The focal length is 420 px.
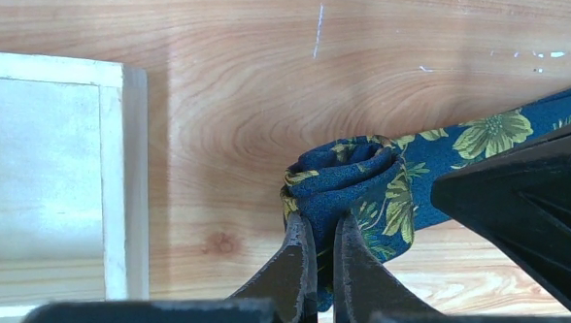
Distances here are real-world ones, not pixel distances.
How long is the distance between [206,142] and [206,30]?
0.152 ft

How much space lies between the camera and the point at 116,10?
0.172m

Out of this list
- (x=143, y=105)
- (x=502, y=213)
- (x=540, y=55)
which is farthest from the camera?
(x=540, y=55)

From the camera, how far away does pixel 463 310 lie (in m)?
0.226

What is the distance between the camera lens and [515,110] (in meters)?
0.206

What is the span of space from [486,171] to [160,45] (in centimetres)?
13.3

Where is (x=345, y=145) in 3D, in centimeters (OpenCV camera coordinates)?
(2.3, -0.6, 16.2)

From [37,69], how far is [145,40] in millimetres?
60

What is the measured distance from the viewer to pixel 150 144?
182 millimetres

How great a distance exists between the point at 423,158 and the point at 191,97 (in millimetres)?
108

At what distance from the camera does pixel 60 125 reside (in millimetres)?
173

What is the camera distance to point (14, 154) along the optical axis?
0.171 metres

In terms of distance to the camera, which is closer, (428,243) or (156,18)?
(156,18)

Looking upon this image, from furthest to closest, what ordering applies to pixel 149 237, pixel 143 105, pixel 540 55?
1. pixel 540 55
2. pixel 149 237
3. pixel 143 105

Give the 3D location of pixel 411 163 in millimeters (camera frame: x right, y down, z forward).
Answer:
(59, 1, 193)

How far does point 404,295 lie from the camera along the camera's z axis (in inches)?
3.06

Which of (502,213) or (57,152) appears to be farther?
(57,152)

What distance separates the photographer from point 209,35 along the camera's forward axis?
179 millimetres

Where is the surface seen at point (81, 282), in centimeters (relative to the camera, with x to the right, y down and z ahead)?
(-7.5, 4.5, 16.2)

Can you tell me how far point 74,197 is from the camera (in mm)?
178

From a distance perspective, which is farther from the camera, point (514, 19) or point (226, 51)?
point (514, 19)

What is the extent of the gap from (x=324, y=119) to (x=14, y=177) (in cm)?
12.7
